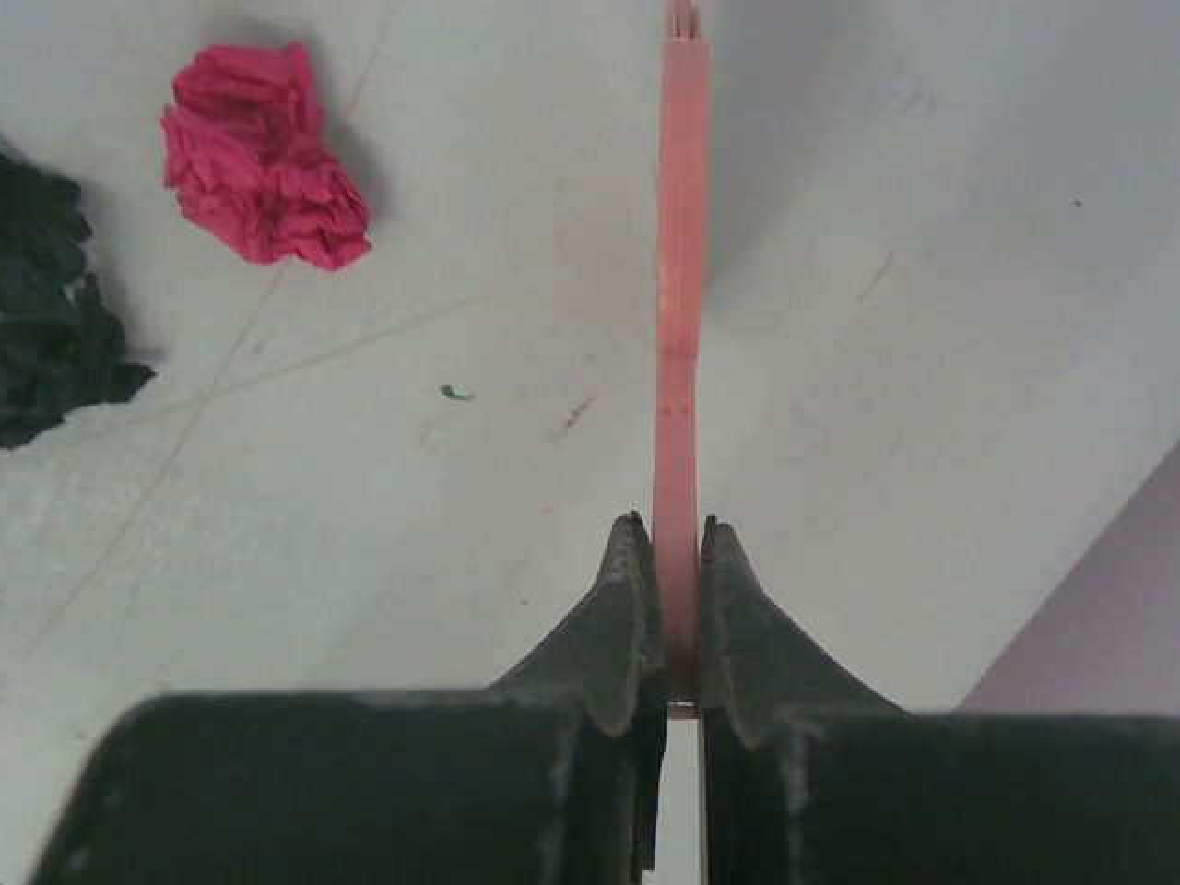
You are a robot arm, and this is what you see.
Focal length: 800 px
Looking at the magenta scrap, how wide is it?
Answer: That'd be about 4.1 centimetres.
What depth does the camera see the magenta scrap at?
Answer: Its depth is about 21.7 centimetres.
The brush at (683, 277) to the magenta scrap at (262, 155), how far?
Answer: Roughly 13.2 centimetres in a straight line.
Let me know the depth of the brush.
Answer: About 17.1 centimetres.
